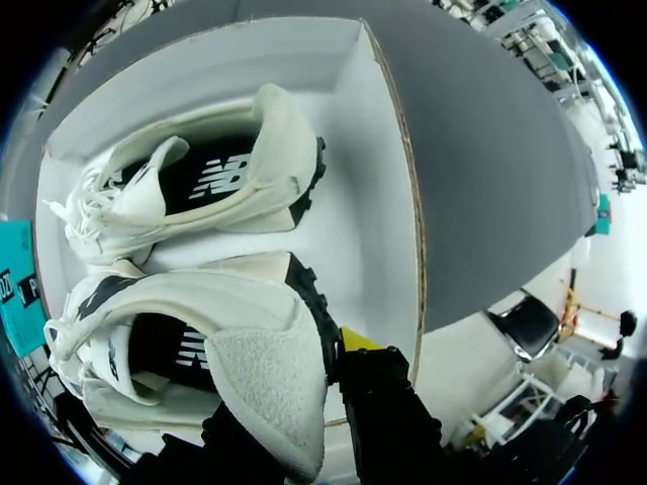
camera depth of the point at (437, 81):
20.9 cm
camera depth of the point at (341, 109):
18.9 cm
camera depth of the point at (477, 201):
23.4 cm
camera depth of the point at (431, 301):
23.3 cm
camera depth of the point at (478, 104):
22.6 cm
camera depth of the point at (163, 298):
7.5 cm
